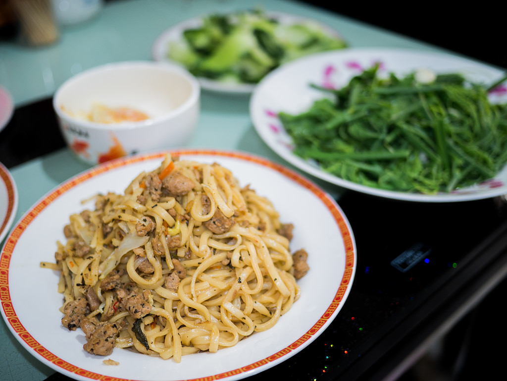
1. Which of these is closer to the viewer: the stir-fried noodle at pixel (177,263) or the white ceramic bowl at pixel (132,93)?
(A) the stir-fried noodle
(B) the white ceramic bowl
A
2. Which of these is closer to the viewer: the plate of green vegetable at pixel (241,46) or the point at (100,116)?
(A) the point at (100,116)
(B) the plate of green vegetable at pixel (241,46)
A
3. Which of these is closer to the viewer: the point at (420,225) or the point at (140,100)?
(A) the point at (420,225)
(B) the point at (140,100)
A
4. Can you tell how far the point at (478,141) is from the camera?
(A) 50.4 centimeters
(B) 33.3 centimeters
A
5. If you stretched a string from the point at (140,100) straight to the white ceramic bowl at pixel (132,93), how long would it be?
0.9 centimeters
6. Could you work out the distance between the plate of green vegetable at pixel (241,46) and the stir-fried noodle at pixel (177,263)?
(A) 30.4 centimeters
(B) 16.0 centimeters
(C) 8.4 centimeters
A
